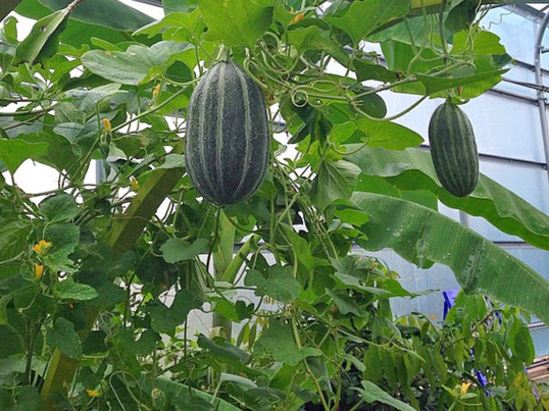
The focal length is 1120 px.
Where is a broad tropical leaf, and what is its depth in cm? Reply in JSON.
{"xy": [83, 14], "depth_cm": 275.9}
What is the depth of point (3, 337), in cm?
260.1
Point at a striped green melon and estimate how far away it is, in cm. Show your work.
Position in the image: (227, 136)
Opposite edges: (227, 203), (228, 61)
Span in pixels = sqrt((228 - 227)**2 + (203 - 61)**2) = 142 px
True span ~ 23.7 cm
Distance from the camera = focal length * true span / span in pixels = 1120 * 23.7 / 142 = 186.9 cm
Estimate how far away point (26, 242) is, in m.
2.184
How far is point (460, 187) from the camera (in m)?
2.167
